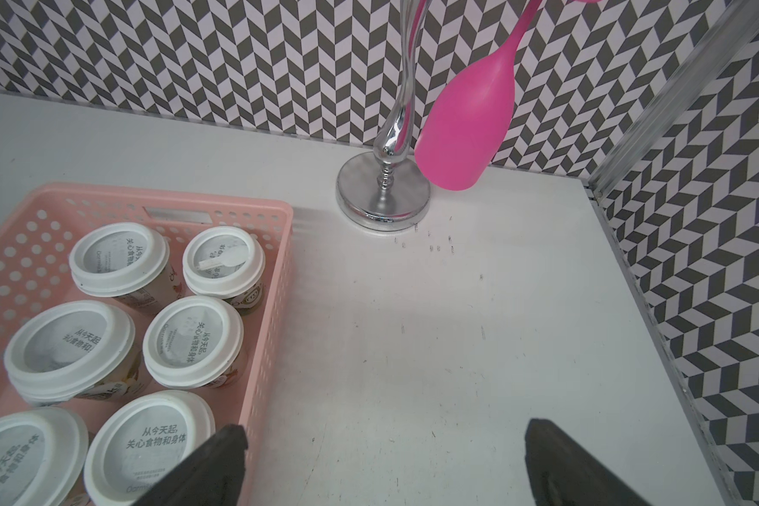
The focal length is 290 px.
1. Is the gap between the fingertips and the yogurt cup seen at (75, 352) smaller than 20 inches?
yes
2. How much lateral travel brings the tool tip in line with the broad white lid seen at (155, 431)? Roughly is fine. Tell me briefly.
From here, 6 inches to the left.
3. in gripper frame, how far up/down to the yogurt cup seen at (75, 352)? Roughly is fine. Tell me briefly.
The gripper should go 3 inches down.
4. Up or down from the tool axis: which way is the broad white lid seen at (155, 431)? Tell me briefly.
It's down in the gripper's frame.
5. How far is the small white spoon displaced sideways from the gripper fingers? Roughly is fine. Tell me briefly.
Estimate: 5 inches to the left.
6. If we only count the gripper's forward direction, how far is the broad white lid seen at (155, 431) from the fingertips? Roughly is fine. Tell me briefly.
I'd say 3 inches.
